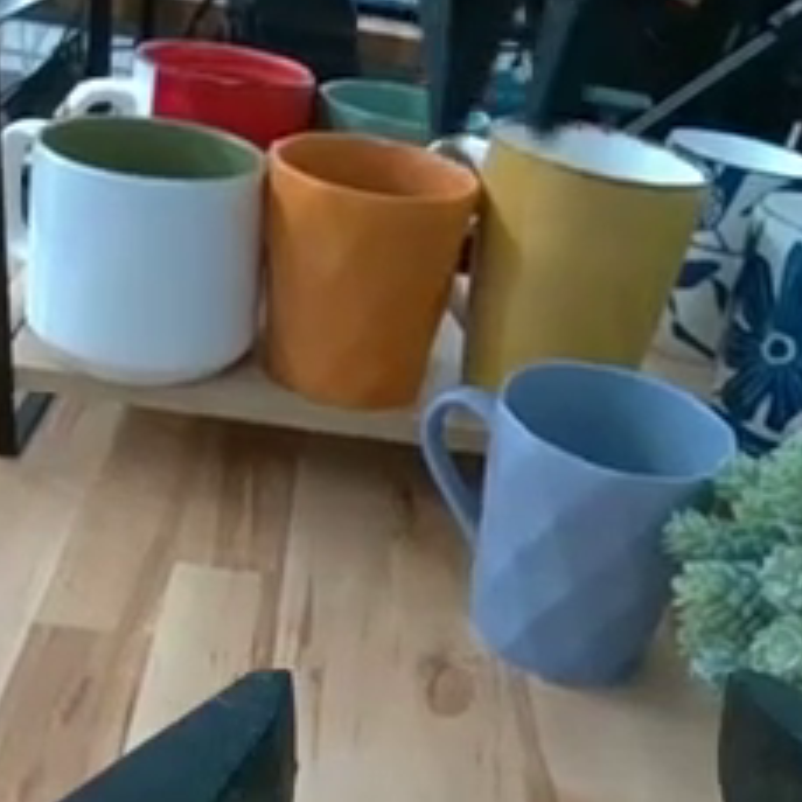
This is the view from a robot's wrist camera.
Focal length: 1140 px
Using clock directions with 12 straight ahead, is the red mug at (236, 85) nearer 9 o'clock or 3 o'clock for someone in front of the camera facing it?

3 o'clock

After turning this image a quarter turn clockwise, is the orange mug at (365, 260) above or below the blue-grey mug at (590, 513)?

above

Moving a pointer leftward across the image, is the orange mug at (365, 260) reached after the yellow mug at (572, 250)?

yes

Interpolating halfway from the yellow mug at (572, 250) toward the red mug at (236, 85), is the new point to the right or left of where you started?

left

